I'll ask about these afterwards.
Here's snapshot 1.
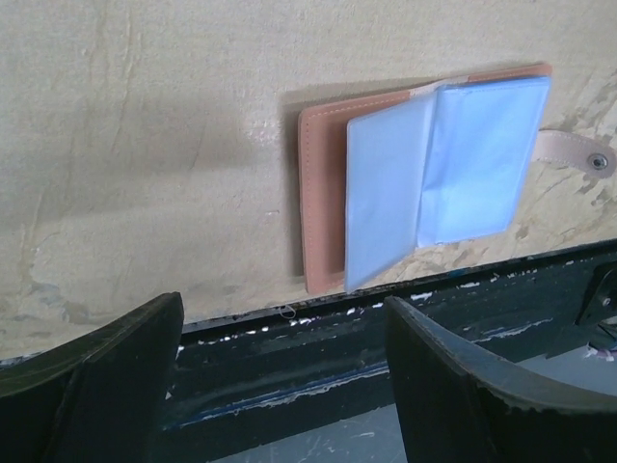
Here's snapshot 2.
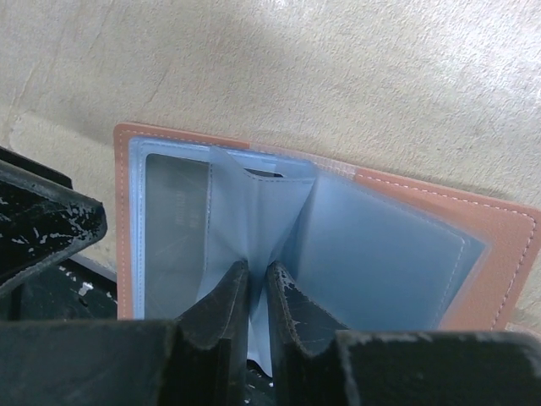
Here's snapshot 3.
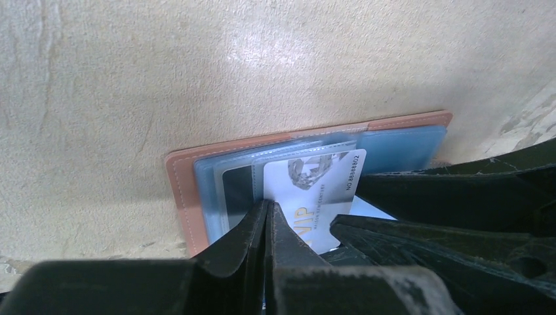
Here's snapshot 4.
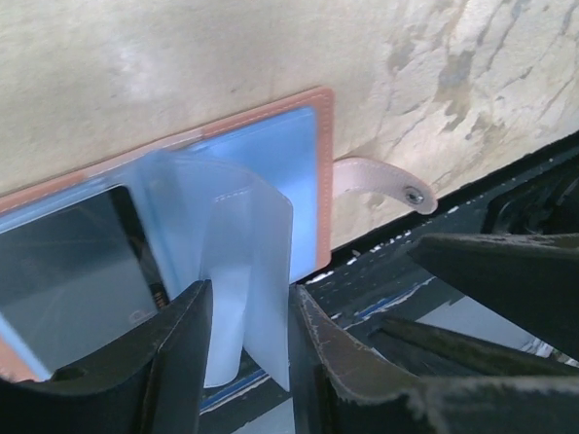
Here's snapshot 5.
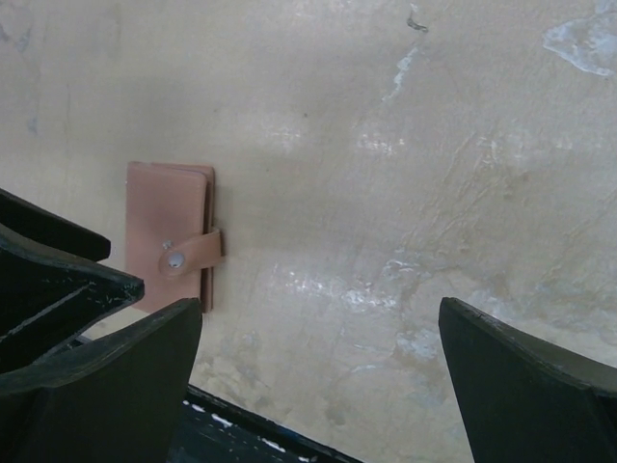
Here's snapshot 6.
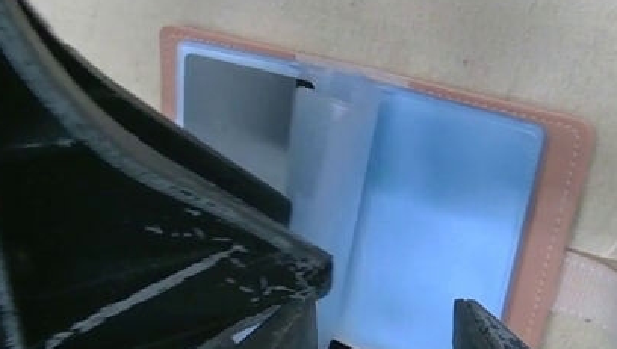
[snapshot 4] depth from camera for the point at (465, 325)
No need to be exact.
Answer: 17 in
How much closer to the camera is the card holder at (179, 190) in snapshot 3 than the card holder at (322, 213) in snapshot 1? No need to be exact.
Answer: 3 in
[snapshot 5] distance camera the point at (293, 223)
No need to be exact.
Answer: 10 in
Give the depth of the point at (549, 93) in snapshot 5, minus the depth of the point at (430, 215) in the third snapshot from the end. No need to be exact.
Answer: -4 in
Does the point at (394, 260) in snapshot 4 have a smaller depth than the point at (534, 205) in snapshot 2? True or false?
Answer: false
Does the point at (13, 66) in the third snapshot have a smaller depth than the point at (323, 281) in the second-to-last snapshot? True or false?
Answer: true
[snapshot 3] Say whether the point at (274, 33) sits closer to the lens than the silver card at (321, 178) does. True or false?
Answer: true
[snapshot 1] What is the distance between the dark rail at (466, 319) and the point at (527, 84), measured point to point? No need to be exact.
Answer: 7 in
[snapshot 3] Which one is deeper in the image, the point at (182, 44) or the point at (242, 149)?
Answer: the point at (242, 149)
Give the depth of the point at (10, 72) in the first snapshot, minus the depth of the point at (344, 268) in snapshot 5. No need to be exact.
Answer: -4 in
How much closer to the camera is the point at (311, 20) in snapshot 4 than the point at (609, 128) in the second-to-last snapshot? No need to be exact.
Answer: 1 in
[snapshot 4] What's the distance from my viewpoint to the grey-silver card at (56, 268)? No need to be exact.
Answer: 5 in
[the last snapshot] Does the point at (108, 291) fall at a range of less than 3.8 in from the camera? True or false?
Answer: false
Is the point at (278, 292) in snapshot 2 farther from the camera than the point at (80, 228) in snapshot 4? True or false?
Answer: false
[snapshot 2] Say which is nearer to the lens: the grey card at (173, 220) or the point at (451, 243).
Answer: the point at (451, 243)
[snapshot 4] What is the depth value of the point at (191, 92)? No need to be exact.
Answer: 6 in
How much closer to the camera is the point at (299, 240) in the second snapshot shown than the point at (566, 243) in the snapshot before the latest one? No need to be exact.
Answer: 2 in
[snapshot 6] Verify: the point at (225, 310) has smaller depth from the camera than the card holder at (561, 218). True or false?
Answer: true
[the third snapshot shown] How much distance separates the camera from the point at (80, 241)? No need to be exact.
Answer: 5 in
